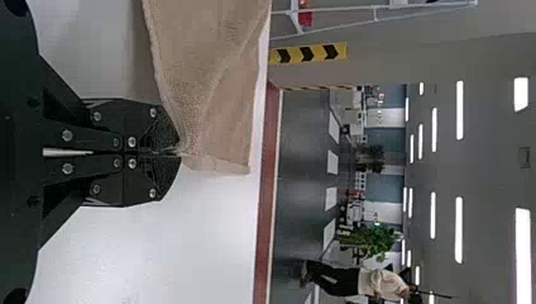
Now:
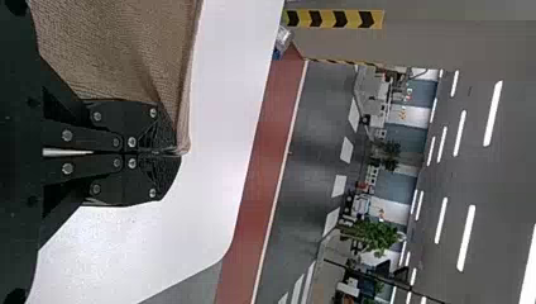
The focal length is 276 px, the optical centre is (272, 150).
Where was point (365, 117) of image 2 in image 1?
[345, 127]
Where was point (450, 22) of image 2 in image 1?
[404, 46]
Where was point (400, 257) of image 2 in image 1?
[401, 258]
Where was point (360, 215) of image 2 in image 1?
[356, 223]
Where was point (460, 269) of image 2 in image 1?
[459, 260]
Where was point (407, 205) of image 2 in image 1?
[399, 204]
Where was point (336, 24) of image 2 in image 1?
[304, 59]
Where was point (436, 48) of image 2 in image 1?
[397, 68]
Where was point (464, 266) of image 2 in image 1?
[462, 257]
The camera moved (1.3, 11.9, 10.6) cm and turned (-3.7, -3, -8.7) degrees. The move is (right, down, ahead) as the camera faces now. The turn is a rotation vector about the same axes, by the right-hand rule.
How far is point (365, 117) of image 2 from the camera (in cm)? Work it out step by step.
Same point in image 1: (345, 127)
Lens distortion: small
Corrected for the turn = (345, 127) rotated by (3.7, 3, 8.7) degrees = (365, 121)
Disparity in y = 121 − 117 = 4 px, too small to triangulate
Estimated depth ≈ 860.1 cm
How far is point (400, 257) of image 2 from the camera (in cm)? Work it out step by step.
Same point in image 1: (401, 258)
Lens distortion: small
Corrected for the turn = (401, 258) rotated by (3.7, 3, 8.7) degrees = (399, 259)
Disparity in y = 259 − 257 = 2 px, too small to triangulate
Estimated depth ≈ 1117.2 cm
